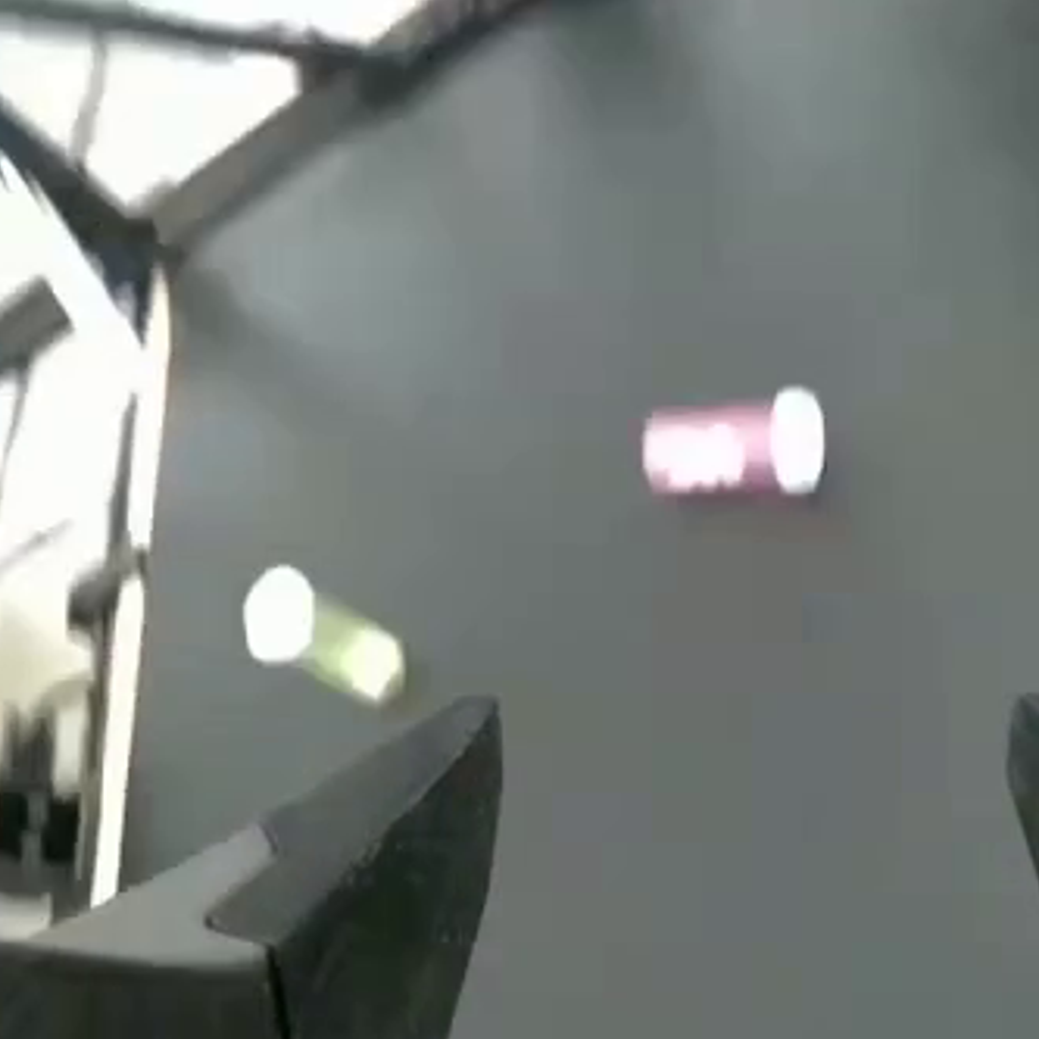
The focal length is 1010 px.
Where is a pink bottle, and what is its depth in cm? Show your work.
Position in the image: (747, 447)
Edges: (644, 441), (825, 441)
Size in the image = 825 - 644 = 181 px
True size ≈ 6.7 cm
Depth = focal length × true size / size in the image = 1010 × 6.7 / 181 = 37.4 cm
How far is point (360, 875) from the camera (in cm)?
6.8
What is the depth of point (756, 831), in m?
0.310
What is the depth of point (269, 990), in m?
0.056
